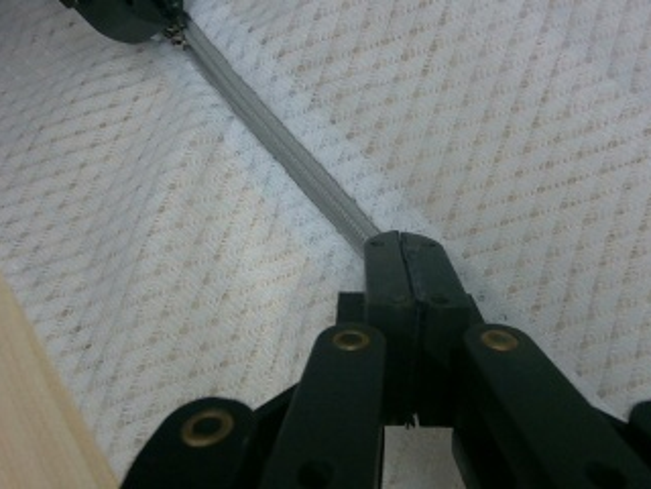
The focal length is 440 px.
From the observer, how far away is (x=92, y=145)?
14.5 cm

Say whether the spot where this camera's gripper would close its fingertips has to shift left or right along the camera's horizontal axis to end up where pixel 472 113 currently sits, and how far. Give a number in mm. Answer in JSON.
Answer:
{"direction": "right", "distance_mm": 22}

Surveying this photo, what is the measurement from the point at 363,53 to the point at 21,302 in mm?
122

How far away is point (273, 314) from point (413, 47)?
84mm

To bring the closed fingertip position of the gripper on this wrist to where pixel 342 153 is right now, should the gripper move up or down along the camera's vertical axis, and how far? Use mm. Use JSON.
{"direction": "up", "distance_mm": 32}

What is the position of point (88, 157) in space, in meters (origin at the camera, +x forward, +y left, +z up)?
(0.144, 0.073, 0.027)

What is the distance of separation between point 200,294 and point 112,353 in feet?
0.092

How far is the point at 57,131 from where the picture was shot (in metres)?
0.149

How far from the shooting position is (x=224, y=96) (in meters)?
0.136

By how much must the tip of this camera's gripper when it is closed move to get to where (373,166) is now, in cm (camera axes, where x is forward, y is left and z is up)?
(0.9, 0.5, 2.8)

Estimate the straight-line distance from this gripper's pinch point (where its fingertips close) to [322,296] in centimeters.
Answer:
2.2

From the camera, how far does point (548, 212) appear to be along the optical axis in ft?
0.345

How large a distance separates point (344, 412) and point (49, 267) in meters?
0.118

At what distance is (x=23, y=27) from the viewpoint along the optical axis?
163 millimetres

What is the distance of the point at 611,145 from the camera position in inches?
4.16

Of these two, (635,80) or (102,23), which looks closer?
(635,80)

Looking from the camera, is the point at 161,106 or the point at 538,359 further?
the point at 161,106

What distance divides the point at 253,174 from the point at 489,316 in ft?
0.243

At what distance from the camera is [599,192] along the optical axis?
104 mm

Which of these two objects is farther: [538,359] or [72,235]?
[72,235]

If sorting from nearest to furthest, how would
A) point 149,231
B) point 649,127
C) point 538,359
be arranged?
point 538,359
point 649,127
point 149,231

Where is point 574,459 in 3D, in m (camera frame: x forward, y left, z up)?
(0.043, -0.026, -0.022)

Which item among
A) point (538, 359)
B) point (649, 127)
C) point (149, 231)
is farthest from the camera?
point (149, 231)

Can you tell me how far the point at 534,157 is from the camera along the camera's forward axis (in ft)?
0.359

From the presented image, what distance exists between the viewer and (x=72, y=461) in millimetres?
121

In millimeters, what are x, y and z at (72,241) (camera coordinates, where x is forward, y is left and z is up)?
(136, 74, 1)

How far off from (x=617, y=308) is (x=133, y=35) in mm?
152
